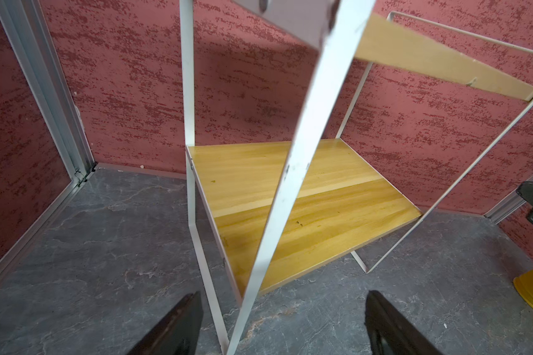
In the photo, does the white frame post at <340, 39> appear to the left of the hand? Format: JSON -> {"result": false}
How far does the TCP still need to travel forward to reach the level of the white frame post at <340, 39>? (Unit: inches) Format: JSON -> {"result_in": 0.7}
